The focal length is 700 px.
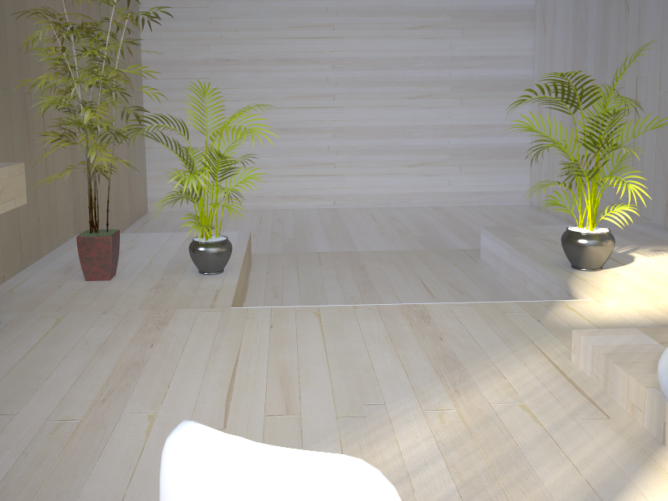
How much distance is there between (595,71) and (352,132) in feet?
9.13

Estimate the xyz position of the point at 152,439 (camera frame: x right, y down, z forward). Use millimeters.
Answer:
(-554, 575, 2185)

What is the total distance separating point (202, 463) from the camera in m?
0.76

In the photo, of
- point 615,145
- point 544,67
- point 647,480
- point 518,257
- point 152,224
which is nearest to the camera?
point 647,480

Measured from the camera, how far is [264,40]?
26.0ft

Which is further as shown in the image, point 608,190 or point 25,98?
point 608,190

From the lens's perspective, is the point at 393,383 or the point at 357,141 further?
the point at 357,141

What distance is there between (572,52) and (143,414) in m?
6.17

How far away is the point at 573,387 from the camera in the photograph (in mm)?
2567

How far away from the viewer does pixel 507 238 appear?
518cm

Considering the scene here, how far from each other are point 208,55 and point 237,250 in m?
3.88

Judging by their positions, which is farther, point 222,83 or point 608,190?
point 222,83

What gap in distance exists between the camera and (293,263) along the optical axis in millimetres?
5576

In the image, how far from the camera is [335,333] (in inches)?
124

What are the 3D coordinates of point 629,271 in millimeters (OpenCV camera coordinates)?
(1732, 116, 4215)

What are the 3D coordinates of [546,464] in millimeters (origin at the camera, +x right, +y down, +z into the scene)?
(594, 596, 2053)

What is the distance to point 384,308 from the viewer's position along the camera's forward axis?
350 cm

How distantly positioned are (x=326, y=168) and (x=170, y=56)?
7.31 feet

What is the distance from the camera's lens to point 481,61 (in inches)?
320

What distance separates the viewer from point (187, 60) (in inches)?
311

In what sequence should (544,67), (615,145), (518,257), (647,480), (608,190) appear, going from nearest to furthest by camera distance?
1. (647,480)
2. (615,145)
3. (518,257)
4. (608,190)
5. (544,67)

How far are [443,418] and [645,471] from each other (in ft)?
1.94

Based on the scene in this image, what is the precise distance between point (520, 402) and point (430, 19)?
6.41m
